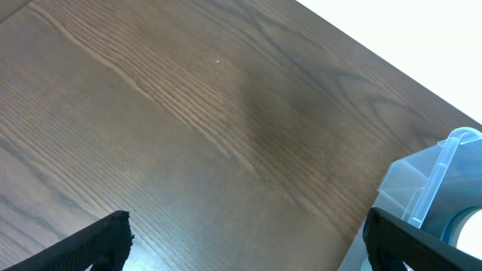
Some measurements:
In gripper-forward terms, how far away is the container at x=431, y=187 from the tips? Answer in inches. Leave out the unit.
6.4

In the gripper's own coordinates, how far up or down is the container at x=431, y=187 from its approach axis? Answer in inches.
down 4.3

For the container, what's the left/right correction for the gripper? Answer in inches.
right 8.9

